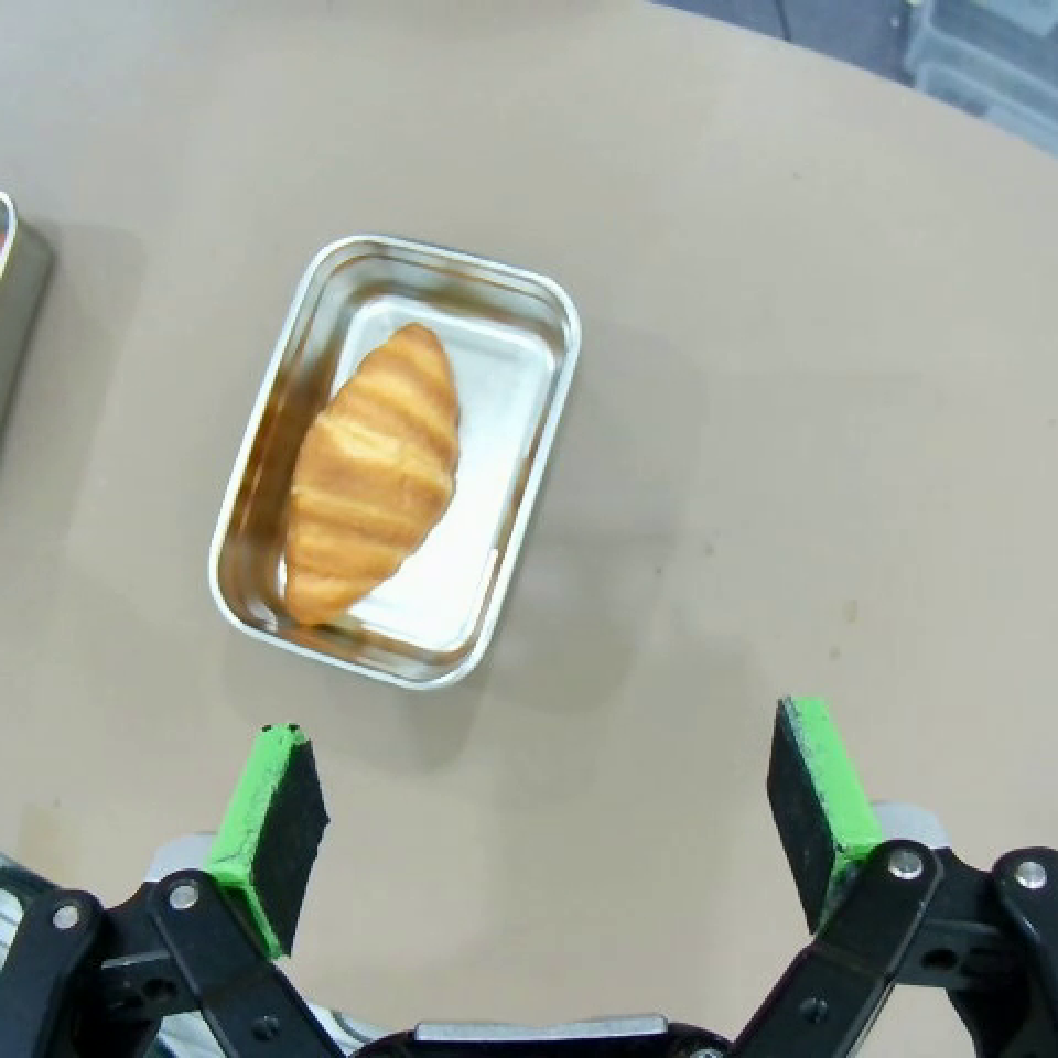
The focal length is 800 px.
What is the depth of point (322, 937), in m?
0.38
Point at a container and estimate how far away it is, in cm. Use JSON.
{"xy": [419, 633], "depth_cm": 38.0}
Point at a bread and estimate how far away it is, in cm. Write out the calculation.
Pixel: (375, 468)
Edges: (287, 578), (453, 378)
Span in pixels = √((453 − 287)² + (578 − 378)²) = 260 px
Actual span ≈ 11.9 cm
Distance = focal length × actual span / span in pixels = 800 × 11.9 / 260 = 36.6 cm
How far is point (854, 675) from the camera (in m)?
0.37
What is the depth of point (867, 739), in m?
0.37
